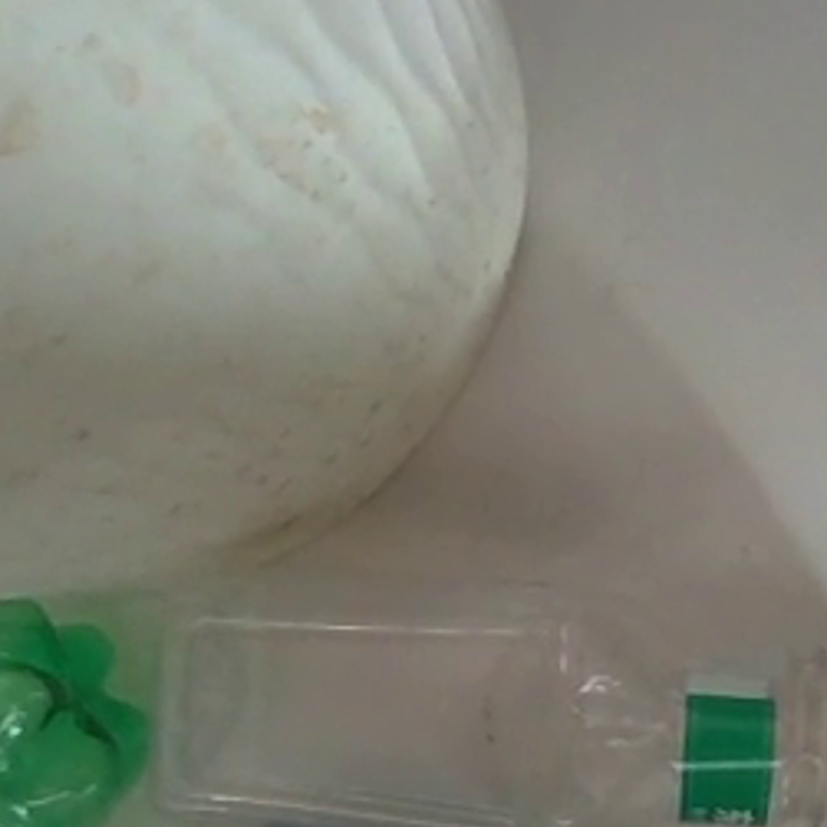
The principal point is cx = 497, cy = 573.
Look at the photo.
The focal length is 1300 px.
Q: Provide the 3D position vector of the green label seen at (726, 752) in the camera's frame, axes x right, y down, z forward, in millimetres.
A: (47, 37, 266)
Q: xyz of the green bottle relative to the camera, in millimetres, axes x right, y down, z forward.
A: (-110, 42, 295)
